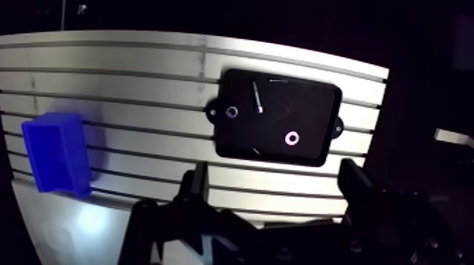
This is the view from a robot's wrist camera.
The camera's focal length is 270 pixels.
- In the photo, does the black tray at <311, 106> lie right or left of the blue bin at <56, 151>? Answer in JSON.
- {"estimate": "right"}
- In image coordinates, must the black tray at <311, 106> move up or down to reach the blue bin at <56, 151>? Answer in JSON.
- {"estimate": "down"}
